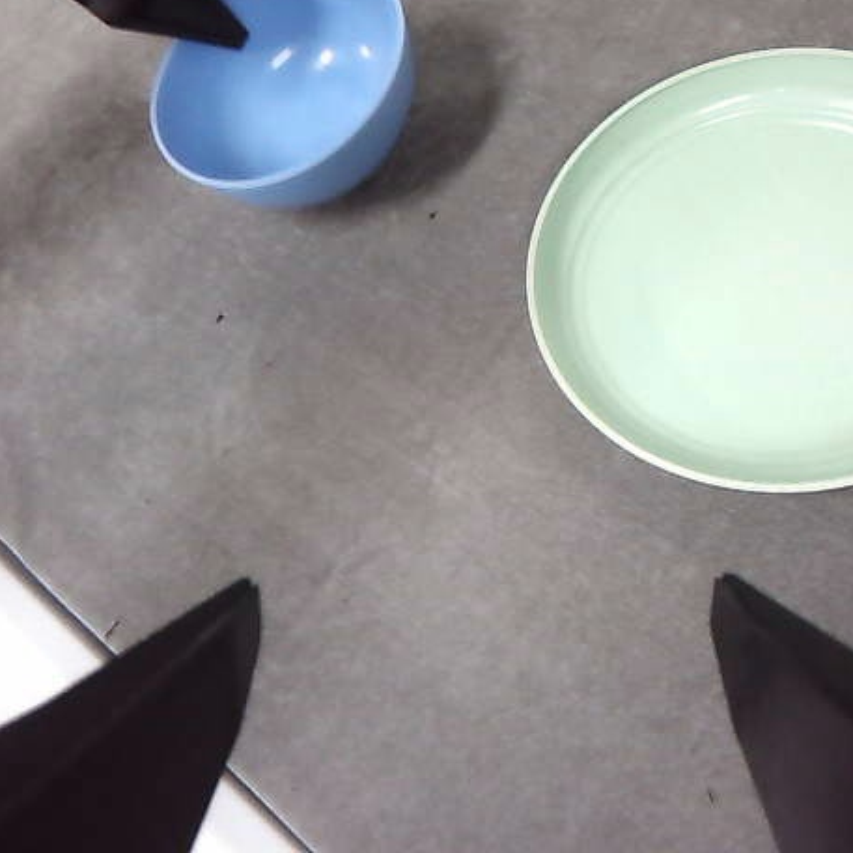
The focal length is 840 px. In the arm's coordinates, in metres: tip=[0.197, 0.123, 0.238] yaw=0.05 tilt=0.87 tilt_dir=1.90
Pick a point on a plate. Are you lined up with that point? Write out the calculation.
Plate: pixel (796, 254)
Going straight down, the gripper lands at: (664, 730)
Offset right in the picture ≈ 0.072 m
Offset up in the picture ≈ 0.185 m
Picture right, in the arm's axes = (cos(yaw), sin(yaw)) = (cos(0.05), sin(0.05)) = (0.999, 0.050)
Picture up, in the arm's axes = (-sin(yaw), cos(yaw)) = (-0.050, 0.999)
Move = offset right × picture right + offset up × picture up = 0.072 × (0.999, 0.050) + 0.185 × (-0.050, 0.999) = (0.063, 0.188) m
New position = tip + move = (0.197, 0.123) + (0.063, 0.188) = (0.260, 0.311) m
Distance to move = √(0.063² + 0.188²) = 0.198 m
Lined up (within 0.02 m)? 0.198 ≥ 0.02, so no
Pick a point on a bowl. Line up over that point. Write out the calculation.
Bowl: pixel (280, 120)
Going straight down, the gripper lands at: (664, 730)
Offset right in the picture ≈ -0.175 m
Offset up in the picture ≈ 0.309 m
Picture right, in the arm's axes = (cos(yaw), sin(yaw)) = (cos(0.05), sin(0.05)) = (0.999, 0.050)
Picture up, in the arm's axes = (-sin(yaw), cos(yaw)) = (-0.050, 0.999)
Move = offset right × picture right + offset up × picture up = -0.175 × (0.999, 0.050) + 0.309 × (-0.050, 0.999) = (-0.190, 0.300) m
New position = tip + move = (0.197, 0.123) + (-0.190, 0.300) = (0.007, 0.423) m
Distance to move = √((-0.190)² + 0.300²) = 0.355 m
Lined up before the move (within 0.02 m)? 0.355 ≥ 0.02, so no
